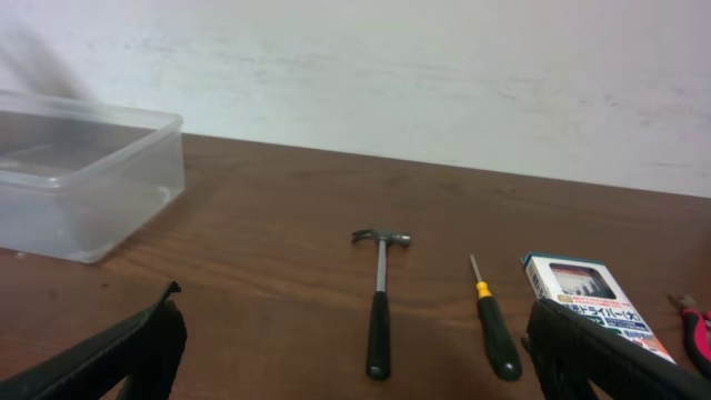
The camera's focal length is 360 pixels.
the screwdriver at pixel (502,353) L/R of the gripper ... right
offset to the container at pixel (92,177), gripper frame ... 228mm to the left, 42mm down, 219mm forward
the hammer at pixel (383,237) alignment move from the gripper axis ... 34mm to the right, 139mm down
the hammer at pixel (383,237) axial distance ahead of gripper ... 284mm
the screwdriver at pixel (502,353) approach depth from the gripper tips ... 133mm
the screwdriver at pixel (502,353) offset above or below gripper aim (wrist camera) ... 155mm down
